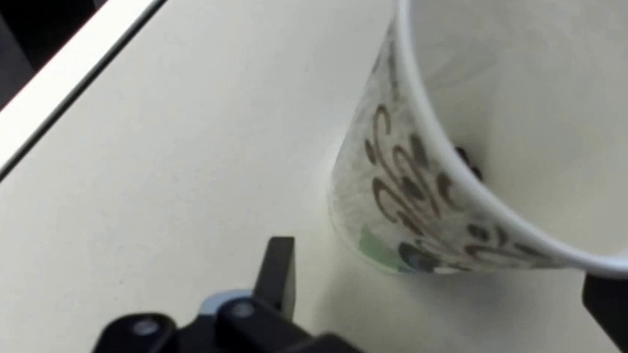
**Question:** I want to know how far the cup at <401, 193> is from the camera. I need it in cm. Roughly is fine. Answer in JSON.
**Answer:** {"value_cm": 12}

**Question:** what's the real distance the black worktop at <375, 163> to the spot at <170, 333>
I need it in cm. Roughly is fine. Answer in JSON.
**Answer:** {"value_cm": null}

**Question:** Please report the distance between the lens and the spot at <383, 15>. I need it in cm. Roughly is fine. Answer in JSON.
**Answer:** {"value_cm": 24}

